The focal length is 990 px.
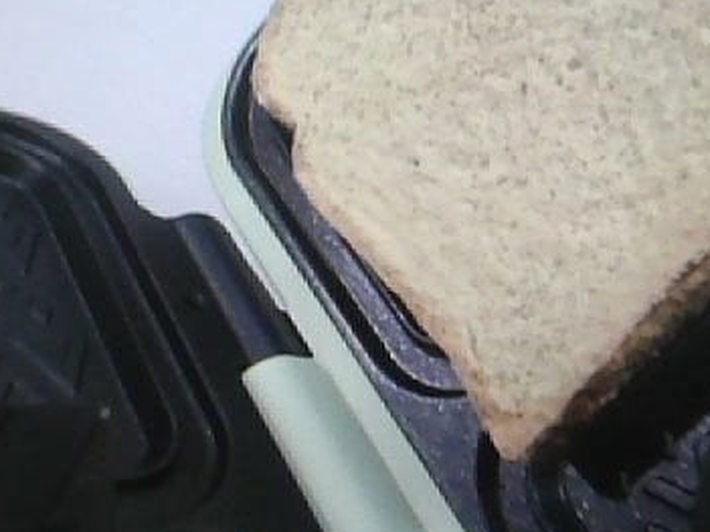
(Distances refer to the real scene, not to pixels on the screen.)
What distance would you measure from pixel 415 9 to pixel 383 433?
0.094 metres

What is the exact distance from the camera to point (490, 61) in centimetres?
20.4

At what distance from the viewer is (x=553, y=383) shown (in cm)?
17.9

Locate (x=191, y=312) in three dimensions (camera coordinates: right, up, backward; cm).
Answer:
(-3.8, -1.1, -23.0)

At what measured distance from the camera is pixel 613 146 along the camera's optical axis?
0.181 meters

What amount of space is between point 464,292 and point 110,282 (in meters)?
0.082

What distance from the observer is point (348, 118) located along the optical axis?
8.87 inches

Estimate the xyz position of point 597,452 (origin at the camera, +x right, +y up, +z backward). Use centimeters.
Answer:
(4.6, -3.6, -18.8)

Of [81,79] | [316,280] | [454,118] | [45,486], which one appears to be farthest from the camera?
[81,79]

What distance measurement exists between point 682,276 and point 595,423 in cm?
3.7

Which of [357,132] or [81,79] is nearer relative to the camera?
[357,132]

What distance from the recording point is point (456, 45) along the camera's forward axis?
210 millimetres

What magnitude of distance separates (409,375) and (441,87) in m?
0.063

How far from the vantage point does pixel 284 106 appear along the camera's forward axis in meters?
0.239

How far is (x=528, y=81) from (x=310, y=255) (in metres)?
0.072

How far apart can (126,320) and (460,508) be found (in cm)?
8.2

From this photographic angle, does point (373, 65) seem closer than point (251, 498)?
No

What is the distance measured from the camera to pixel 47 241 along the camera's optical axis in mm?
229

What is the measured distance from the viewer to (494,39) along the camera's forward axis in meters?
0.205

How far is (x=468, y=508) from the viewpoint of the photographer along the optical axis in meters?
0.200

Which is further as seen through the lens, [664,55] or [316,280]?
[316,280]

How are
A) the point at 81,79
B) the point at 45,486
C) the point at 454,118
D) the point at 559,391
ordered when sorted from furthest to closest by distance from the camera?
the point at 81,79 → the point at 454,118 → the point at 559,391 → the point at 45,486

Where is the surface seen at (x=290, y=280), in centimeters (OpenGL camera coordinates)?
(-1.6, -0.3, -24.3)
